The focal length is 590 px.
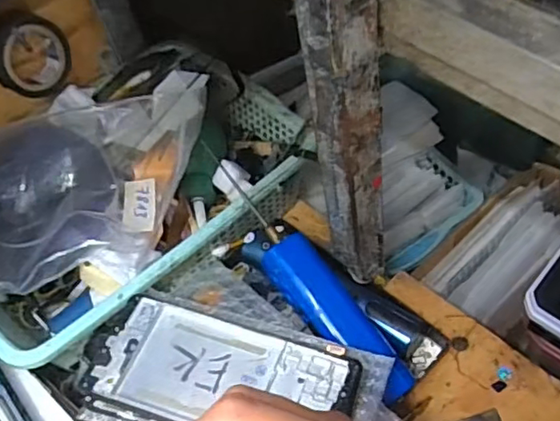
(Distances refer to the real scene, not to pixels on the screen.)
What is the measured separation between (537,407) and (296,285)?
0.189 m

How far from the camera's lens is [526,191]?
1.952ft

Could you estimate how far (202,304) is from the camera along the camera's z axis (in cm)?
40.5

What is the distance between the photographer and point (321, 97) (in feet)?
1.125

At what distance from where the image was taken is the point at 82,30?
52.0cm

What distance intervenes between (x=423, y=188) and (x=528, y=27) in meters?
0.394

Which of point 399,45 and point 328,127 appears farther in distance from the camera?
point 328,127

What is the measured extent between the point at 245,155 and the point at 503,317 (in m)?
0.268

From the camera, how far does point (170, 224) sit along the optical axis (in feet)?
1.494

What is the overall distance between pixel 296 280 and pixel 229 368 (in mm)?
78

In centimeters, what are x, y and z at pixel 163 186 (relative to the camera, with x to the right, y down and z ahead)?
(-8.3, -1.5, 46.4)

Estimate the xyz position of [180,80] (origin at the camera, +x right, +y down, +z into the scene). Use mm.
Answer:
(-74, -98, 508)

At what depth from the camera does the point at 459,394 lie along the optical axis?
39.4 cm

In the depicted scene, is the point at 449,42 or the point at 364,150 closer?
the point at 449,42

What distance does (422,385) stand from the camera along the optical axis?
40.5cm

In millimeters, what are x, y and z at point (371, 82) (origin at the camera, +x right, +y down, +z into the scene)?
(52, -68, 336)

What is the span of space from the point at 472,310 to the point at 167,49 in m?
0.354

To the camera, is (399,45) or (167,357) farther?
(167,357)

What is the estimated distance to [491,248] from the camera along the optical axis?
57.2cm

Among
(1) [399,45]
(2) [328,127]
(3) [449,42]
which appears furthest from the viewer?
(2) [328,127]

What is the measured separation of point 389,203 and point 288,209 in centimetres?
17.2

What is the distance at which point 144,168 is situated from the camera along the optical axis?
1.570ft

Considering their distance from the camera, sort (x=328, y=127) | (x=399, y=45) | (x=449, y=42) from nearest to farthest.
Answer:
(x=449, y=42)
(x=399, y=45)
(x=328, y=127)
